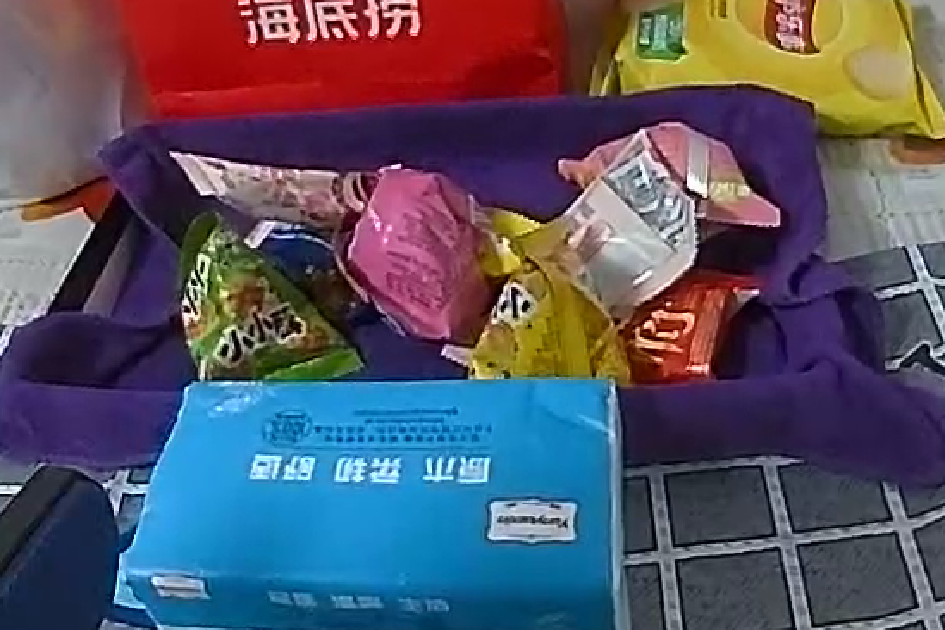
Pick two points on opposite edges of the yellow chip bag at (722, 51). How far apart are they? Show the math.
Physical size: about 17.6 cm
Edges: (603, 43), (924, 66)
Size in the image = sqrt((924 - 603)^2 + (66 - 43)^2) = 322 px
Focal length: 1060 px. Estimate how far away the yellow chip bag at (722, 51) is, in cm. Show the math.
Depth = focal length * physical size / size in the image = 1060 * 17.6 / 322 = 57.9 cm
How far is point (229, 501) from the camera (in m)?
0.32
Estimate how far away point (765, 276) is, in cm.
43.0
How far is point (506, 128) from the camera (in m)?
0.54
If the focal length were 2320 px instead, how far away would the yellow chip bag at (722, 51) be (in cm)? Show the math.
Depth = focal length * physical size / size in the image = 2320 * 17.6 / 322 = 126.8 cm
